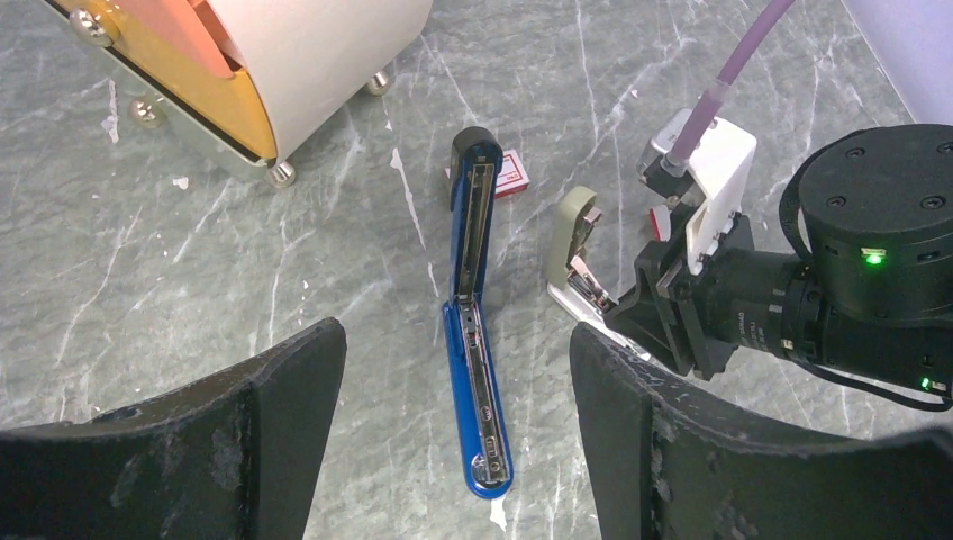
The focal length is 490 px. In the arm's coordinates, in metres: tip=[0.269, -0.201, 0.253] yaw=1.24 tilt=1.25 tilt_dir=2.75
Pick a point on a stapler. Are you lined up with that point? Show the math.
Stapler: at (478, 152)
Spot straight below the gripper: (410, 405)
Gap right in the image ≈ 0.023 m
Gap up in the image ≈ 0.128 m
Image right, in the arm's axes = (cos(yaw), sin(yaw)) = (cos(1.24), sin(1.24)) = (0.325, 0.946)
Image up, in the arm's axes = (-sin(yaw), cos(yaw)) = (-0.946, 0.325)
Move = gap right × image right + gap up × image up = 0.023 × (0.325, 0.946) + 0.128 × (-0.946, 0.325) = (-0.114, 0.063) m
Target = tip + move = (0.269, -0.201) + (-0.114, 0.063) = (0.155, -0.138) m
Length of the move = √((-0.114)² + 0.063²) = 0.130 m
Lined up (within 0.02 m)? 0.130 ≥ 0.02, so no
